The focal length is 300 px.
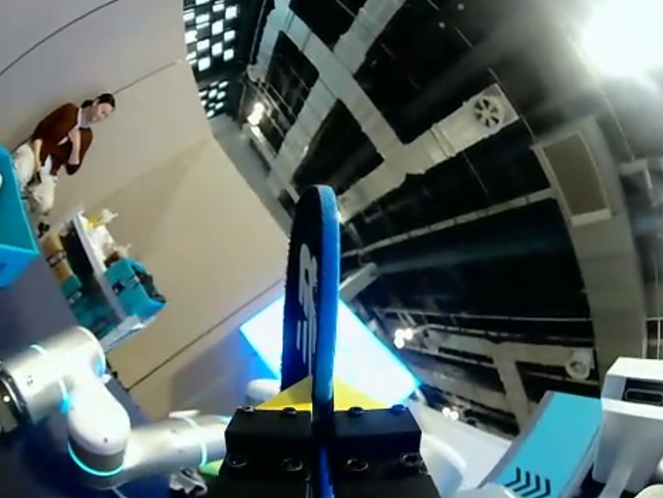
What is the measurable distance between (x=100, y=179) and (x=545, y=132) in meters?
5.795

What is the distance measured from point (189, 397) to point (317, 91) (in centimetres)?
663.5

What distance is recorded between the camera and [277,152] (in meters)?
8.502

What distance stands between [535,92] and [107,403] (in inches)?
212.50

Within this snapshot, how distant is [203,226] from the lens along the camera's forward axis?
2.155 metres

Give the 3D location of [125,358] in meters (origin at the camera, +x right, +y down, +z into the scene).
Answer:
(-1.506, 0.784, 1.715)

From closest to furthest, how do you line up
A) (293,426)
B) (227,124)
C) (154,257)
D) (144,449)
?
(293,426)
(144,449)
(154,257)
(227,124)

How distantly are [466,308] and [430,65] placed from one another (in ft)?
17.628

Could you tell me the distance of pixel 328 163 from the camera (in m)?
7.471

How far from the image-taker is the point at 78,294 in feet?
4.146

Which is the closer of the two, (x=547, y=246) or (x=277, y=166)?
(x=547, y=246)

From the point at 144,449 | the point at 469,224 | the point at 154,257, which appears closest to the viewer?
the point at 144,449

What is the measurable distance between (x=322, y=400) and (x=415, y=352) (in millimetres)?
9280

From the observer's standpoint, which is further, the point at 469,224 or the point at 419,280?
the point at 419,280

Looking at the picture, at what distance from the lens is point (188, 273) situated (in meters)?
2.021

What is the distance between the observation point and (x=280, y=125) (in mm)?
7841

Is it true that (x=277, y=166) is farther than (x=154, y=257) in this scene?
Yes

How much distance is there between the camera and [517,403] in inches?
248.06

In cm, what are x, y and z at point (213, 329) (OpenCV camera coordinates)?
(-82.8, 56.4, 194.4)

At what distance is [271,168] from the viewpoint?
8.936 metres

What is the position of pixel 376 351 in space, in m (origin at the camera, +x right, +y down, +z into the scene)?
(0.278, 0.619, 1.739)

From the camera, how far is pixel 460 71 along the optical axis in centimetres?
410.0

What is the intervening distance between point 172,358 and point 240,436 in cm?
217.7
